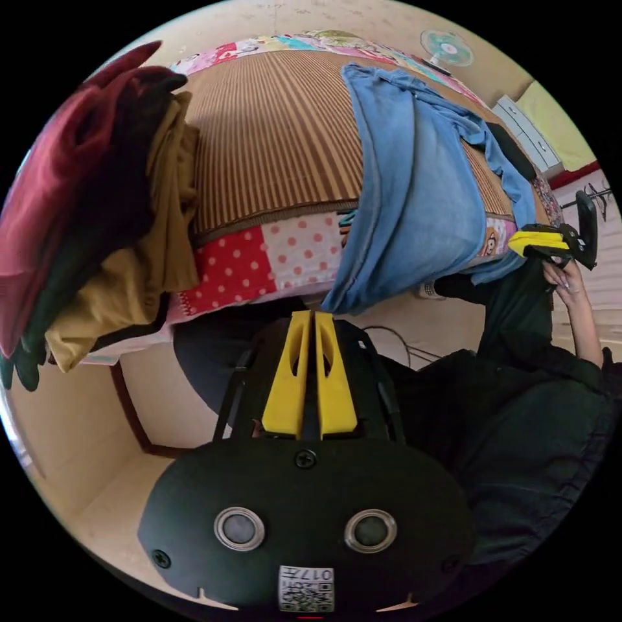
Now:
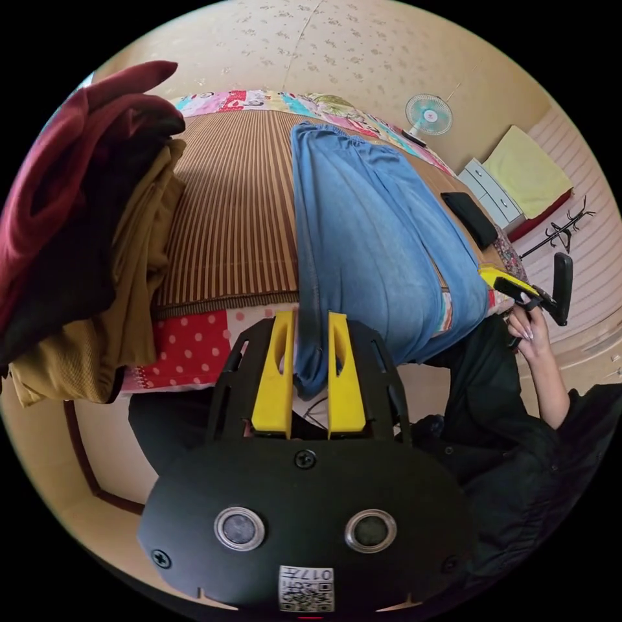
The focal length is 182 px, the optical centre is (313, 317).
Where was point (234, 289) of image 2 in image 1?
[266, 205]
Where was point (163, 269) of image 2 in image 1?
[194, 201]
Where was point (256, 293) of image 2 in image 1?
[288, 207]
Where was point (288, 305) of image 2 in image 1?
[321, 216]
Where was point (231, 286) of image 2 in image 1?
[263, 203]
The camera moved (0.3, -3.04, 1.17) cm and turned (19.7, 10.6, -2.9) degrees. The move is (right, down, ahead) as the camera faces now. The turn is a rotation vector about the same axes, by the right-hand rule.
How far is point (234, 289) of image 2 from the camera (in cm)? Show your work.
In image 1: (266, 205)
Lens distortion: too large to triangulate
Depth by eye ≈ 17.5 cm
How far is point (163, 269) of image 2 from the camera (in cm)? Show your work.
In image 1: (194, 201)
Lens distortion: too large to triangulate
Depth by eye ≈ 15.0 cm
